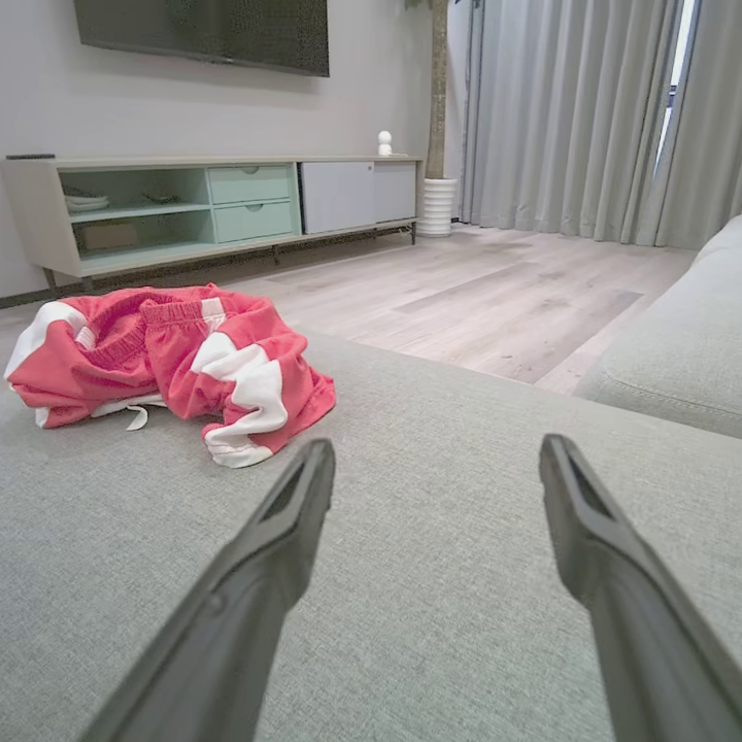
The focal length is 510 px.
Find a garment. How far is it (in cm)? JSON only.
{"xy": [188, 348], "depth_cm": 39.0}
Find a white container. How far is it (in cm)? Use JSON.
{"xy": [440, 189], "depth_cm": 326.7}
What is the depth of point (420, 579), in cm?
24.8
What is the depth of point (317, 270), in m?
2.475
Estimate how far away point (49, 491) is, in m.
0.315
